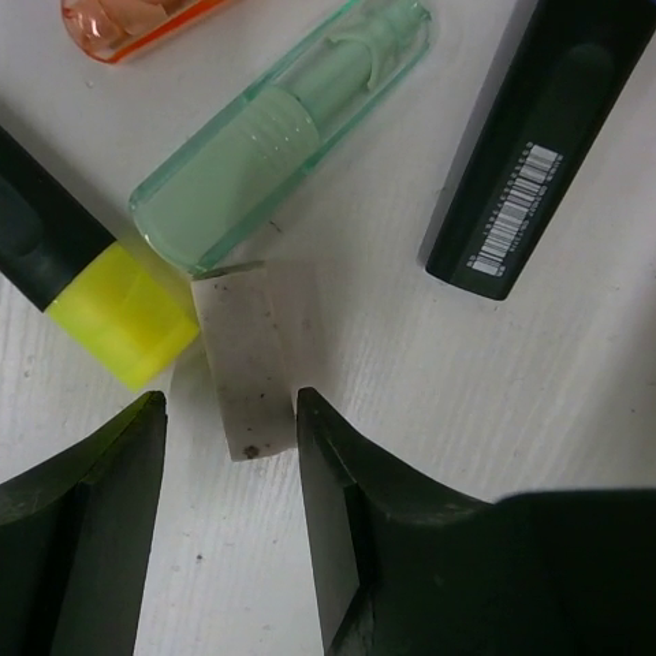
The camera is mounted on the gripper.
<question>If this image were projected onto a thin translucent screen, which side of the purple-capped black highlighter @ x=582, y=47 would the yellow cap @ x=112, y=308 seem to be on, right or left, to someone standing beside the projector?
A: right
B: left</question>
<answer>B</answer>
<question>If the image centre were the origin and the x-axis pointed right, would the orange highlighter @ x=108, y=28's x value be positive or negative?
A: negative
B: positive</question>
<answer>A</answer>
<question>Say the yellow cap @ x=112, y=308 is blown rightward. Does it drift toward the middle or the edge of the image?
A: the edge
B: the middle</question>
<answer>B</answer>
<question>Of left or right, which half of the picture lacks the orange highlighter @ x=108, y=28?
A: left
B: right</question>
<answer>B</answer>
